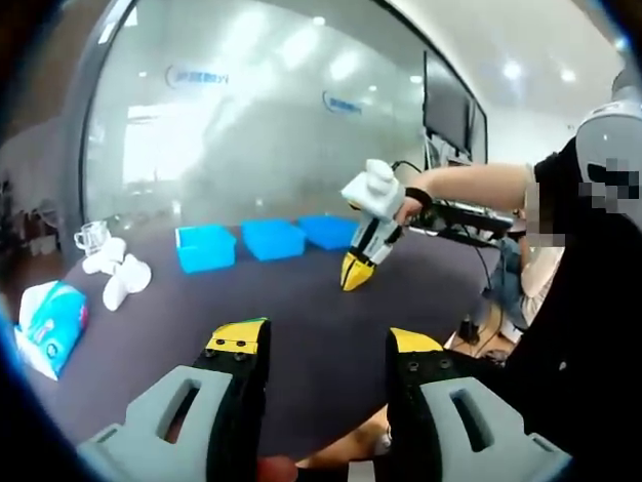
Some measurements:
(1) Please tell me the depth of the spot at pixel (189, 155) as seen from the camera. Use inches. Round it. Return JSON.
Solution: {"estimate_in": 22}
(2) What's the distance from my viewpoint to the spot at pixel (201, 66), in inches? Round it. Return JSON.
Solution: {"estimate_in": 18}
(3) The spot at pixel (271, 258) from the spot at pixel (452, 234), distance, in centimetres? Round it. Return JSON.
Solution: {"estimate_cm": 65}
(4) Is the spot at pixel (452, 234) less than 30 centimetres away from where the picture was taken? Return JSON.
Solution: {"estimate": false}
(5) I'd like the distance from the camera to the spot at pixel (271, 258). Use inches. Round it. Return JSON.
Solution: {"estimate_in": 18}
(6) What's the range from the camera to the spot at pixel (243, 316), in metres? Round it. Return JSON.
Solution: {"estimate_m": 0.26}
